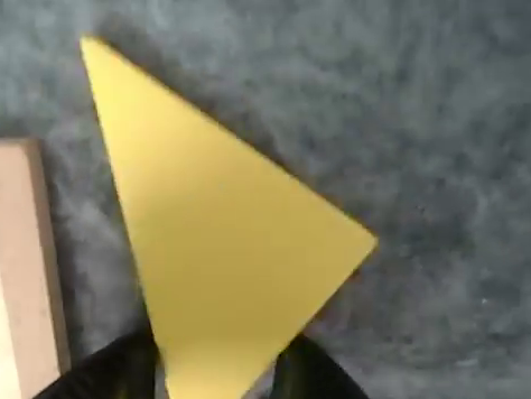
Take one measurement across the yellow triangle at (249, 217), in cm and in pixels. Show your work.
True size: about 3.8 cm
Opposite edges: (132, 247), (322, 199)
Size in the image = sqrt((322 - 132)^2 + (247 - 199)^2) = 196 px
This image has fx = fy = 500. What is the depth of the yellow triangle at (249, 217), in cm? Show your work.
Depth = focal length * true size / size in the image = 500 * 3.8 / 196 = 9.7 cm
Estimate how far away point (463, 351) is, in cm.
11.6
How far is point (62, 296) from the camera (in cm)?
11.3
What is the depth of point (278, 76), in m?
0.096
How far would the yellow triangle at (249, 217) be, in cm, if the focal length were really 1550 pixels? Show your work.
Depth = focal length * true size / size in the image = 1550 * 3.8 / 196 = 30.1 cm
